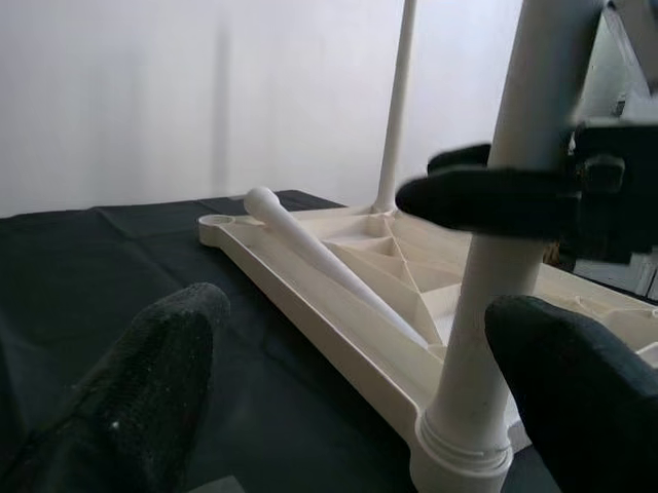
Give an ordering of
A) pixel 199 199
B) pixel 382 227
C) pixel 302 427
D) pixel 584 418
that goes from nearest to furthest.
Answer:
pixel 584 418
pixel 302 427
pixel 382 227
pixel 199 199

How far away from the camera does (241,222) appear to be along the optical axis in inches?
20.45

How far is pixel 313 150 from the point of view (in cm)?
85.0

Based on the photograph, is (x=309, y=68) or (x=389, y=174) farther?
(x=309, y=68)

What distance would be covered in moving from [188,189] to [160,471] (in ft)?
2.265

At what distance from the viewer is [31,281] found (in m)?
0.385

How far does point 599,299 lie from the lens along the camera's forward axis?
0.374 meters

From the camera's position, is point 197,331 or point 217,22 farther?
point 217,22

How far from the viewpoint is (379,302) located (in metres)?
0.343

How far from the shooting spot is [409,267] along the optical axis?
0.434 metres

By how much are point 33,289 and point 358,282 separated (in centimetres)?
28.9

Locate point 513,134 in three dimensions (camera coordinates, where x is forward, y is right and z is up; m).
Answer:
(0.152, 0.067, 0.041)

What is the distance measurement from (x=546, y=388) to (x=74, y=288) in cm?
40.9

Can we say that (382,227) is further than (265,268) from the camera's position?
Yes

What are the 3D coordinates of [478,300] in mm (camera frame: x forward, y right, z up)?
(172, 61, -22)

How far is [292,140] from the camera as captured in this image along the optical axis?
816mm

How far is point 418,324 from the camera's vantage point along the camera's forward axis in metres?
0.341

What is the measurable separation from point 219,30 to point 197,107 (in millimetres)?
125

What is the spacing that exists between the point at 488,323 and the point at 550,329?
2.5 centimetres

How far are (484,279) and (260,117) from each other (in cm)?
66.7

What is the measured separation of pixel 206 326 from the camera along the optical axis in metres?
0.084

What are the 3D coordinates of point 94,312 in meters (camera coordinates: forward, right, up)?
(0.348, -0.196, -0.054)

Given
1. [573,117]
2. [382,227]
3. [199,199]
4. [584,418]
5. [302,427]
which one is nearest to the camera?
[584,418]
